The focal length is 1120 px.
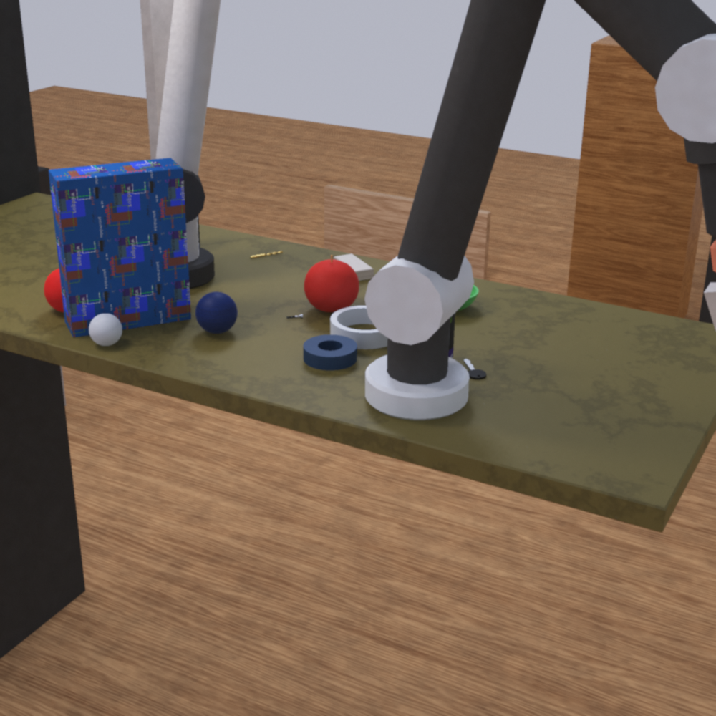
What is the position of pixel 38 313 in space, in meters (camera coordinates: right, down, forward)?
(-0.450, -0.062, 1.579)

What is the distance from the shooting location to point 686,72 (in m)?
1.032

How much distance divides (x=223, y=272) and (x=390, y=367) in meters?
0.502

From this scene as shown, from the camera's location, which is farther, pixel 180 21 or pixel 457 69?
pixel 180 21

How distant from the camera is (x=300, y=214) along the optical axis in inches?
196.46

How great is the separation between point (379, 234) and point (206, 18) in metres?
2.862

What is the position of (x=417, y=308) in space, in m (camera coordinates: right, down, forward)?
(0.067, -0.055, 1.251)

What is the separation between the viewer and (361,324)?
61.34 inches

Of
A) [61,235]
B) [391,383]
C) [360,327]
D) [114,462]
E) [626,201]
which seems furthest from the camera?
[626,201]

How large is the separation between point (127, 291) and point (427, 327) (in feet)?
1.541

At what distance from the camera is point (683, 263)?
12.306 ft

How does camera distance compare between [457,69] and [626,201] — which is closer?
[457,69]

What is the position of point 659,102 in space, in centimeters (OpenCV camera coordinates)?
(28.2, -24.0, 105.2)

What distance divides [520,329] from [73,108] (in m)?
5.821

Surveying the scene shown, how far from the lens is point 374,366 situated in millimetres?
1356

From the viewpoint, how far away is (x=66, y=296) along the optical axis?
1.501 m

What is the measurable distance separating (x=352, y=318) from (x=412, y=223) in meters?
0.334

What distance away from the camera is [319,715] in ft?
7.091

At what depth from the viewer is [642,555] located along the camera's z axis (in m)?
2.653

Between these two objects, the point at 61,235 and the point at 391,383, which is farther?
the point at 61,235

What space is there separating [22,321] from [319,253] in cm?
49.6

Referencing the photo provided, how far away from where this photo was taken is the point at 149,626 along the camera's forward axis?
2396mm

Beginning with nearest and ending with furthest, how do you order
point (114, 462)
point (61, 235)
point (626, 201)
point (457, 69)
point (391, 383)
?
point (457, 69) → point (391, 383) → point (61, 235) → point (114, 462) → point (626, 201)
